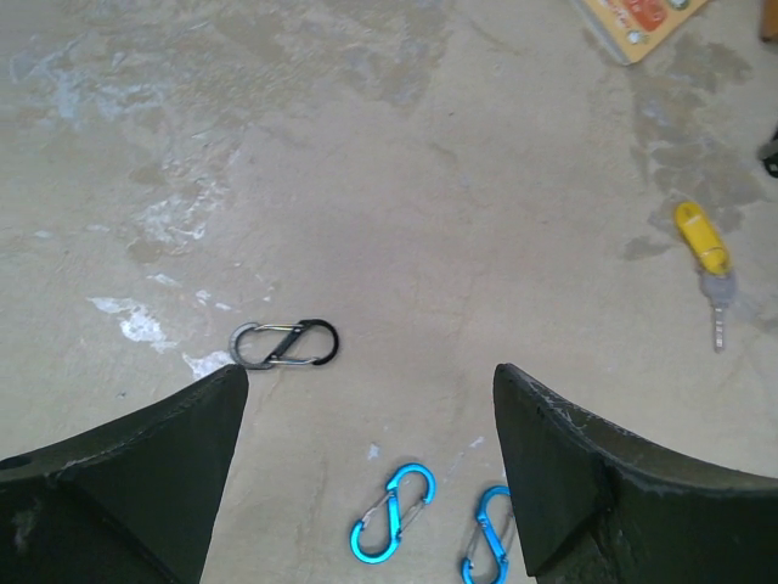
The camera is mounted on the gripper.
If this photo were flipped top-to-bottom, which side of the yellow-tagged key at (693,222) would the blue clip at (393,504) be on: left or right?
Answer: Left.
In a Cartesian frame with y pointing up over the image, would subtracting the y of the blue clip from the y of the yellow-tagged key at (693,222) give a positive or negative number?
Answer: Positive.
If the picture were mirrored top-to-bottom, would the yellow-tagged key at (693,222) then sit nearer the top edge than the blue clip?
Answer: No.
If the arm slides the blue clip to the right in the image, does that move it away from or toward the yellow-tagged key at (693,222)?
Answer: Toward.
